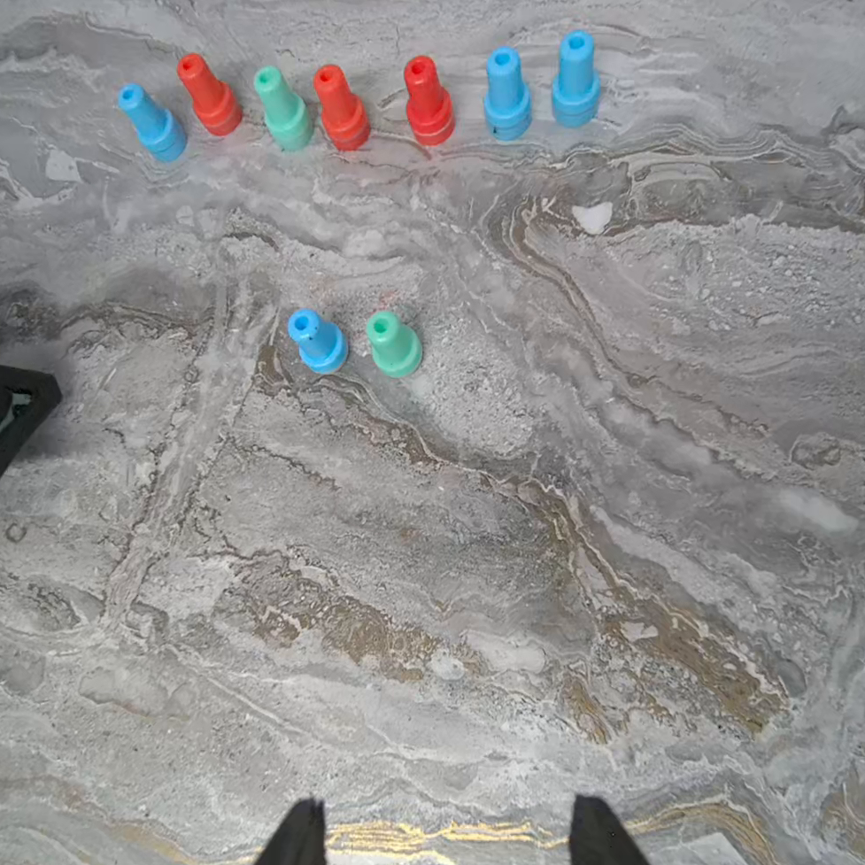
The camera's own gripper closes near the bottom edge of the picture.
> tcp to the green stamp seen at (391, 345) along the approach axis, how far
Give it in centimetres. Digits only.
23.4
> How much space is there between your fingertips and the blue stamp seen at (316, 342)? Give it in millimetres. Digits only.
257
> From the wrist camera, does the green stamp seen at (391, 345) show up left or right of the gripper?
left
